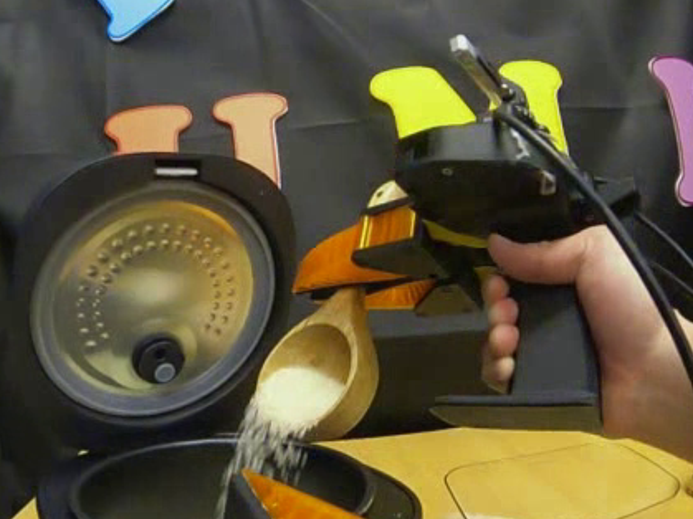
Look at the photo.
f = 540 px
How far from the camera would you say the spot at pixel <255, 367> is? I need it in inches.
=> 17.2 in
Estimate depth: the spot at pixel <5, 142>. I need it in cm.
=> 78.7 cm
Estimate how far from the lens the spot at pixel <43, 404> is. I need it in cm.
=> 31.3 cm
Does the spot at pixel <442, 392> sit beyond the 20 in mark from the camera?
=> Yes
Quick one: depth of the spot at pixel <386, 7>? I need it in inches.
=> 32.8 in
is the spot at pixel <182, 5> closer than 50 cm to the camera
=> No
